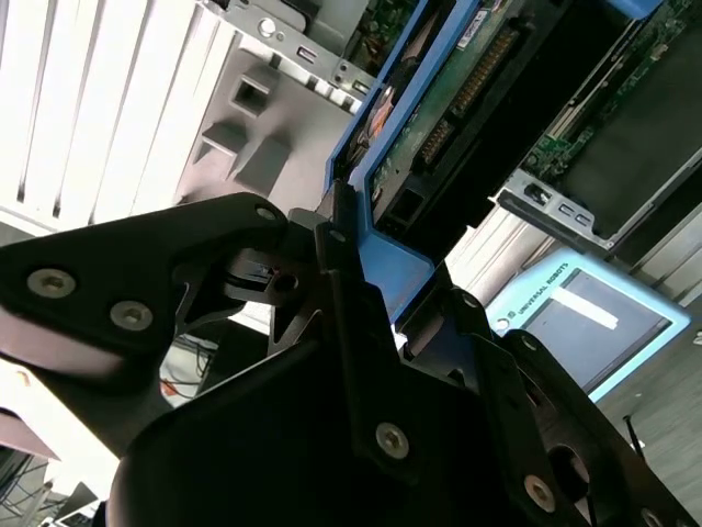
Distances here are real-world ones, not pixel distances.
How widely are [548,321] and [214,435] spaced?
534mm

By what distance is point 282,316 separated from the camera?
0.371 ft

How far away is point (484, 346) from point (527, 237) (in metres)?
0.433

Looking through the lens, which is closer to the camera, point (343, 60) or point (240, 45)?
point (343, 60)

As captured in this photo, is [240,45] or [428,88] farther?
[240,45]

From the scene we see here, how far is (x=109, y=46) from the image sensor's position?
410 millimetres

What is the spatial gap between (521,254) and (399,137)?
0.406 metres

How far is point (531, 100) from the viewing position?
0.116m

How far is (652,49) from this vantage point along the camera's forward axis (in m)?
0.384

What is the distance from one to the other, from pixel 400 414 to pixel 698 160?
32.0 centimetres

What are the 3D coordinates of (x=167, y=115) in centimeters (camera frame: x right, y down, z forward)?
(-18.7, -14.8, 44.3)

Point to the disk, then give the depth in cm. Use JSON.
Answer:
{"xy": [439, 132], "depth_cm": 12.6}

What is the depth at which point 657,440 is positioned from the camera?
6.176ft

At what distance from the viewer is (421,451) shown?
0.069 metres

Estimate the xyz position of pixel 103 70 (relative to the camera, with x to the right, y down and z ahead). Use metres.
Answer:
(-0.241, -0.185, 0.421)

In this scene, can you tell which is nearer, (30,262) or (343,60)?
(30,262)

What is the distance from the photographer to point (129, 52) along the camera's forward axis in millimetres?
412

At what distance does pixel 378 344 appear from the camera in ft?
0.281
